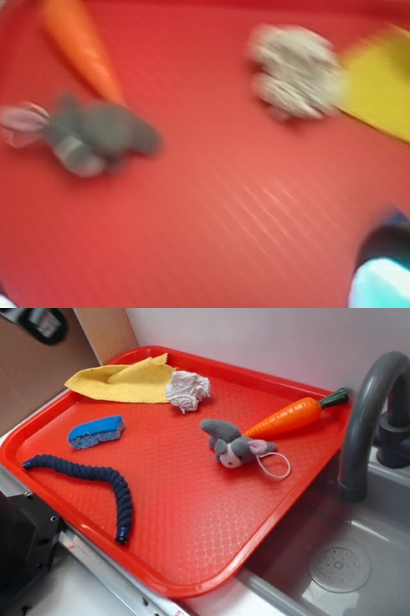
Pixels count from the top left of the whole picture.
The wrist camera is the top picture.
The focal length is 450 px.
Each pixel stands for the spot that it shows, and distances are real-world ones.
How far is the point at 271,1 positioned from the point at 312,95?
0.08m

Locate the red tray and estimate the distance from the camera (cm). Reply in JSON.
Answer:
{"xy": [227, 231], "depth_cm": 26.7}

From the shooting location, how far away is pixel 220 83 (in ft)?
0.98

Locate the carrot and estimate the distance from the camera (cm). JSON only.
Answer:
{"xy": [80, 42], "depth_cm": 28.9}

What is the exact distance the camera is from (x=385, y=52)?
0.30m

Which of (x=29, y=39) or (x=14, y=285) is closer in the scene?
(x=14, y=285)

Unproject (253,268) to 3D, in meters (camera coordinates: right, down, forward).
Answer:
(0.027, 0.065, 0.261)

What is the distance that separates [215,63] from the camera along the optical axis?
0.998ft

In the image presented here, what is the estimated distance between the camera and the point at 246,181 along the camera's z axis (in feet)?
0.91

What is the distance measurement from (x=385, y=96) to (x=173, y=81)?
141 mm

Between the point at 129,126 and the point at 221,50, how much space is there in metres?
0.09

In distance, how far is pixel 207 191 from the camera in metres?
0.28

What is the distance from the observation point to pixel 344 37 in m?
0.31

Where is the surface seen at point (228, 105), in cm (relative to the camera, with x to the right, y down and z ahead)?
(1.6, -3.2, 29.3)

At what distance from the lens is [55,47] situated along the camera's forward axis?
1.000 feet

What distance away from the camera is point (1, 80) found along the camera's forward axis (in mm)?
298

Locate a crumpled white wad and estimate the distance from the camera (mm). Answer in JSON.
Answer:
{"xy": [295, 71], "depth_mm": 283}

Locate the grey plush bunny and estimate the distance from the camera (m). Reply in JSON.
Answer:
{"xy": [93, 135], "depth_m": 0.244}

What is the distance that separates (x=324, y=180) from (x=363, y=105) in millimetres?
58
